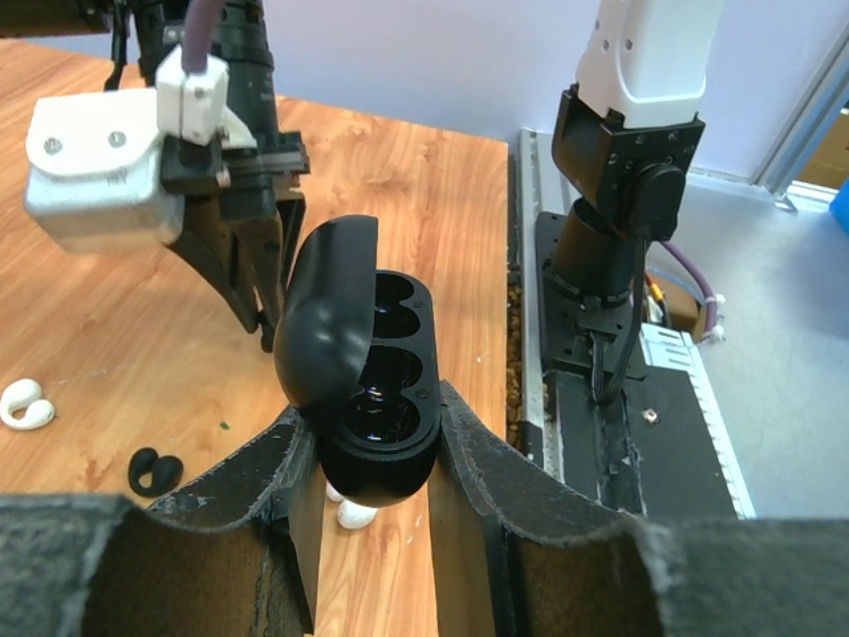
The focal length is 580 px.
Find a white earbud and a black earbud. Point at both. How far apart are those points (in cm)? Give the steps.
White earbud: pixel (23, 392), depth ≈ 29.0 cm
Black earbud: pixel (163, 467), depth ≈ 27.2 cm
Offset in the image plane ≈ 8.6 cm
Depth offset = 29.0 − 27.2 = 1.8 cm
Distance = √(offset in the image plane² + depth offset²) = √(8.6² + 1.8²) = 8.8 cm
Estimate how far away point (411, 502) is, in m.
0.291
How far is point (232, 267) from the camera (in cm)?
28.6
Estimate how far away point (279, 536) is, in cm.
6.4
